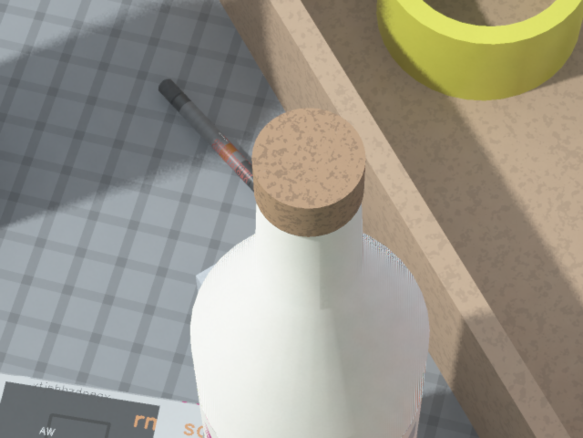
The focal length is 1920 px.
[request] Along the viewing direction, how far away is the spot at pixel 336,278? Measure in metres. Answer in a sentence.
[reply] From the lens, the spot at pixel 336,278 is about 0.541 m away.
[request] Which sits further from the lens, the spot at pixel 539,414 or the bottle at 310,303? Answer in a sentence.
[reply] For the bottle at 310,303 versus the spot at pixel 539,414, the deeper object is the spot at pixel 539,414.
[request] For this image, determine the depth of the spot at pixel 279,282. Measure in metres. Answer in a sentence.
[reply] The estimated depth of the spot at pixel 279,282 from the camera is 0.545 m.
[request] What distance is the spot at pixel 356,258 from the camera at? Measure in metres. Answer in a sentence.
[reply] The distance between the lens and the spot at pixel 356,258 is 0.543 m.
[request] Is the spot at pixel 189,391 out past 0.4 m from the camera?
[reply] Yep.
